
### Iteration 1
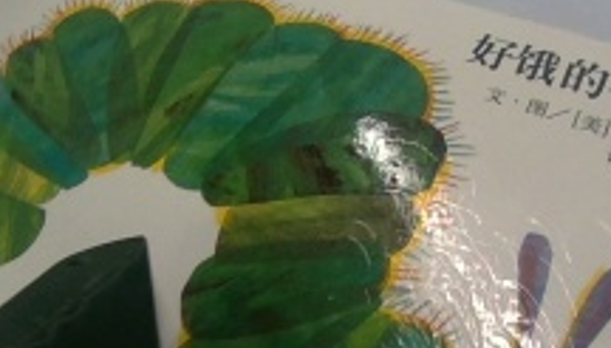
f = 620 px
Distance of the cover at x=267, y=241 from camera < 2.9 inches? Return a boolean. false
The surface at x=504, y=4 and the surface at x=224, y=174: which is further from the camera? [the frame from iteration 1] Between the surface at x=504, y=4 and the surface at x=224, y=174, the greater distance from the camera belongs to the surface at x=504, y=4.
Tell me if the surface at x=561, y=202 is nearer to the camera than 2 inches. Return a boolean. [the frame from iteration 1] false

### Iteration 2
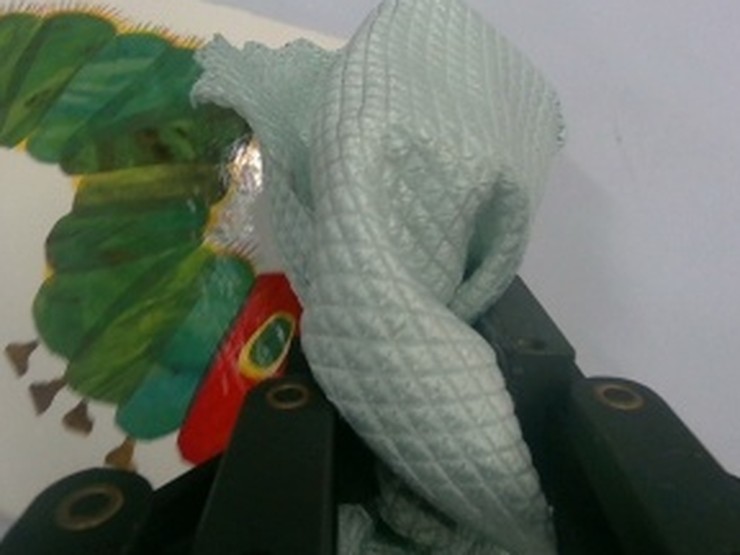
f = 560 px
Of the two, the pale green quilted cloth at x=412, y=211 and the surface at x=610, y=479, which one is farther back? Comparing the surface at x=610, y=479 and the pale green quilted cloth at x=412, y=211, the more distant object is the pale green quilted cloth at x=412, y=211.
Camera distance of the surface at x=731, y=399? Relative to the camera, the surface at x=731, y=399 sits at a depth of 4.9 inches.
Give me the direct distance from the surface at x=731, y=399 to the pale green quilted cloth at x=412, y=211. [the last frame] The segment joining the surface at x=731, y=399 and the pale green quilted cloth at x=412, y=211 has a length of 3.7 inches.

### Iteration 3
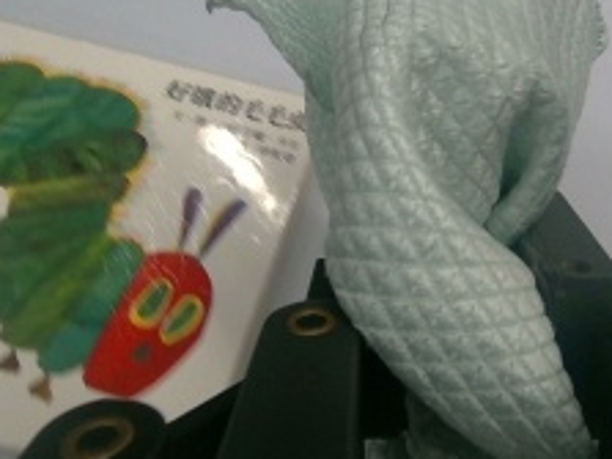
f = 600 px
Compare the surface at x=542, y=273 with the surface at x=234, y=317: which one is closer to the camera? The nearer to the camera, of the surface at x=542, y=273 and the surface at x=234, y=317, is the surface at x=542, y=273.
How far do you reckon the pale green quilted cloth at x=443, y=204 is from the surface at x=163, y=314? The estimated distance from the surface at x=163, y=314 to the pale green quilted cloth at x=443, y=204 is 5.1 inches.
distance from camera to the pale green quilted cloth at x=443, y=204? From the viewpoint of this photo, the pale green quilted cloth at x=443, y=204 is 2.7 inches away.
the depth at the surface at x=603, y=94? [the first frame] The camera sees the surface at x=603, y=94 at a depth of 4.4 inches.

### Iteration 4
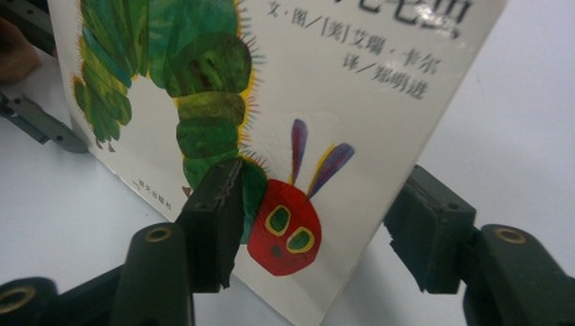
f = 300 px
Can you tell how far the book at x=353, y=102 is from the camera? In this image, the depth of the book at x=353, y=102 is roughly 2.6 inches.
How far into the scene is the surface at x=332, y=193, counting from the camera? The surface at x=332, y=193 has a depth from the camera of 3.1 inches.
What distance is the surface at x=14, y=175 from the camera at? The surface at x=14, y=175 appears at a camera distance of 7.4 inches.

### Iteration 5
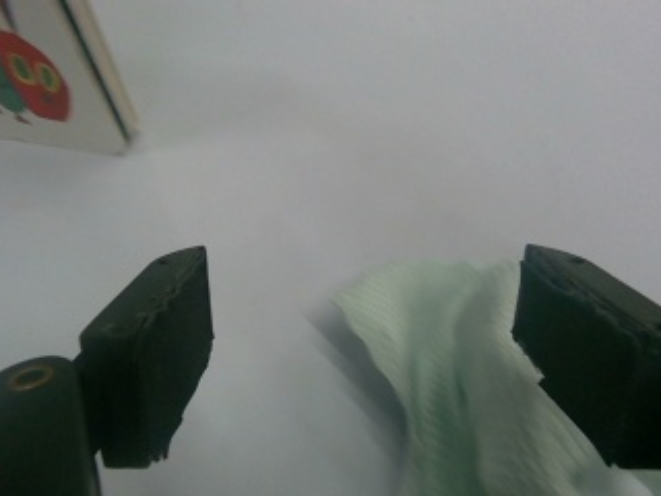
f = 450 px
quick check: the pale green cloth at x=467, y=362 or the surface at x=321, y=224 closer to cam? Between the pale green cloth at x=467, y=362 and the surface at x=321, y=224, the one that comes first in depth is the pale green cloth at x=467, y=362.
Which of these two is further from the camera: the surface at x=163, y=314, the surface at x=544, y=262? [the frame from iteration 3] Ranking the surface at x=163, y=314 and the surface at x=544, y=262 by depth, the farther comes out as the surface at x=163, y=314.
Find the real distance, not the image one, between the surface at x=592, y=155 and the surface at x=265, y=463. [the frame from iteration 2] The surface at x=592, y=155 and the surface at x=265, y=463 sit about 5.0 inches from each other.
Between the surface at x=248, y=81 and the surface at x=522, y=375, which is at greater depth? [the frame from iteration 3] Checking the surface at x=248, y=81 against the surface at x=522, y=375, the farther from the camera turns out to be the surface at x=248, y=81.
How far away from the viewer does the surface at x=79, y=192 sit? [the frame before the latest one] The distance from the camera to the surface at x=79, y=192 is 6.9 inches.
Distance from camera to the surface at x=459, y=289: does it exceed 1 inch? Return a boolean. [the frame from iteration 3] true
